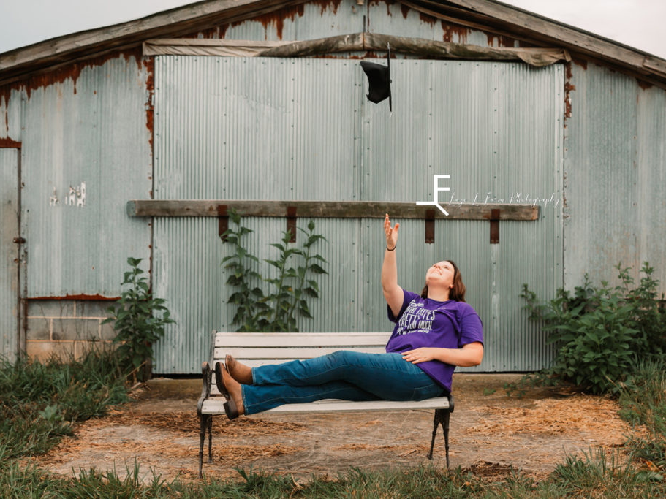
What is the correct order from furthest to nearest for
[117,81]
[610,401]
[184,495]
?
[117,81]
[610,401]
[184,495]

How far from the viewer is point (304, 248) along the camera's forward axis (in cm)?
663

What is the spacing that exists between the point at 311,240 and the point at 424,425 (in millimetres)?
2349

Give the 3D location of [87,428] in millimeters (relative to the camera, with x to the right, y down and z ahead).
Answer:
(-1963, 1433, 4867)

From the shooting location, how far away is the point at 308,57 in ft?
21.9

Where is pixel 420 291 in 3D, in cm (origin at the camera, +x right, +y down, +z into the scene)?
(100, 47, 685)

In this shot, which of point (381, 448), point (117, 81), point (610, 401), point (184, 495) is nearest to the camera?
point (184, 495)

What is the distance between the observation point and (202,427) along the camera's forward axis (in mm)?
3814

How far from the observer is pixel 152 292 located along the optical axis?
6571 mm

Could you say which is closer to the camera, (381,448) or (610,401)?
(381,448)

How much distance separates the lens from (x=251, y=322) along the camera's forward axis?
20.9ft

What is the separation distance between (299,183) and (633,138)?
3.78 metres

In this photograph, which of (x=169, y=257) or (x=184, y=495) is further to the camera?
(x=169, y=257)

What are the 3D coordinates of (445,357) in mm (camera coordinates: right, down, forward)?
(710, 683, 3799)

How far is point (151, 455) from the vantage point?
4261mm

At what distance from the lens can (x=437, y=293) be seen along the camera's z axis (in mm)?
4199

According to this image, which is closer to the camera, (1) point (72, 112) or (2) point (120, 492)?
(2) point (120, 492)

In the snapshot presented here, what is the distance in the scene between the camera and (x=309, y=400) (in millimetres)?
3696

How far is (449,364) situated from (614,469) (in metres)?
1.11

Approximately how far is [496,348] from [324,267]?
6.90 ft

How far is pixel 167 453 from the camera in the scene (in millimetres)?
4314

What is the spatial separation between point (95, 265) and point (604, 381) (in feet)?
17.5

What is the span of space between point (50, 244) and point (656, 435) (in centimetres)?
595
